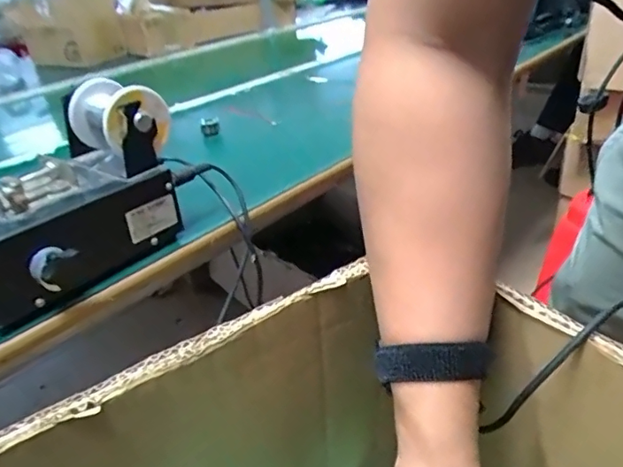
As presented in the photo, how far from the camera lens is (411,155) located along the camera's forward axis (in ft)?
0.882

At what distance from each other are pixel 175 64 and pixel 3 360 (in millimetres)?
1322

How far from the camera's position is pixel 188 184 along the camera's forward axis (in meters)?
0.506

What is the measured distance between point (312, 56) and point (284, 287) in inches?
36.90

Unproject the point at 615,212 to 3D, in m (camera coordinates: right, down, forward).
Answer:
(0.289, -0.020, 0.485)

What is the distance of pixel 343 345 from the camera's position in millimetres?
377

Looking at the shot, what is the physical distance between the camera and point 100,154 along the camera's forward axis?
0.501 m

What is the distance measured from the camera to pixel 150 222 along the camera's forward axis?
462mm

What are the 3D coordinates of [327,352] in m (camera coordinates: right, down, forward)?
(0.012, 0.087, 0.370)

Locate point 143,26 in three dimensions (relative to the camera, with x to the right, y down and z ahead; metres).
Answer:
(-0.466, -0.576, 1.415)

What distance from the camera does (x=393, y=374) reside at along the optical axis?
29.6 cm

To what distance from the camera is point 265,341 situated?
32.7 cm

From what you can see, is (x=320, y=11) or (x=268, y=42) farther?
(x=320, y=11)

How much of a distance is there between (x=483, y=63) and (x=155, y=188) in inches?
11.93

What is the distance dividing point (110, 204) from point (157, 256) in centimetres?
7.0

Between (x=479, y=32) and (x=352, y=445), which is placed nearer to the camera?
(x=479, y=32)

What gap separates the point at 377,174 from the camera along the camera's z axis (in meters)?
0.280

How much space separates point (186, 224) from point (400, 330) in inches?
11.57

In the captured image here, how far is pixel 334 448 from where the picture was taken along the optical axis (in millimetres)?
426

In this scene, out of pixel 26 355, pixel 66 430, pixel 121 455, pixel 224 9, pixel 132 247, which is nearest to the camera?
pixel 66 430

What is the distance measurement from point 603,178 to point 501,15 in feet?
1.018

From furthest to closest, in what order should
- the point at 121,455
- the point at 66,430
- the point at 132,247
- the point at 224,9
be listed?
the point at 224,9
the point at 132,247
the point at 121,455
the point at 66,430

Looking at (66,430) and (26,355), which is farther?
(26,355)
